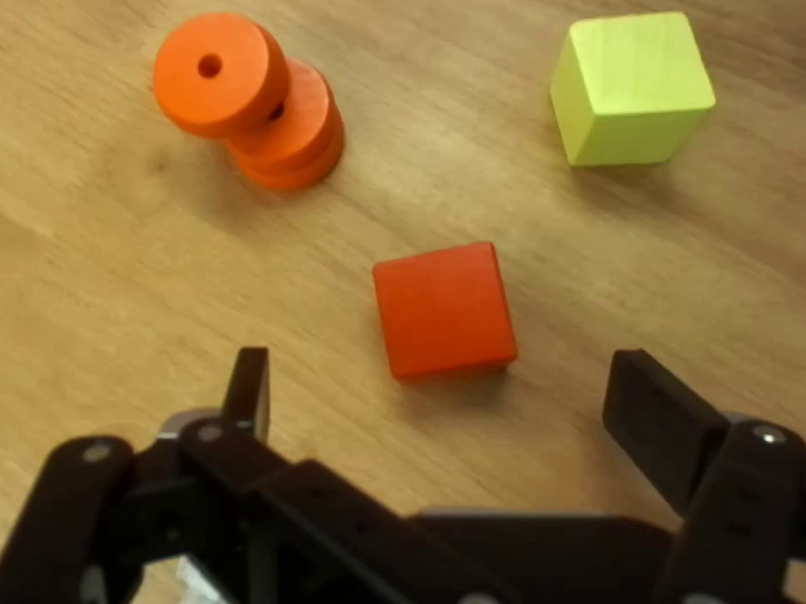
Would a robot that believes the yellow block at (631, 92) is further left than the red-orange block at (440, 288) in this view be mistaken?
Yes
Sweeping across the image from its right edge, which of the red-orange block at (440, 288) or the yellow block at (631, 92) would the gripper draw level with first?
The yellow block
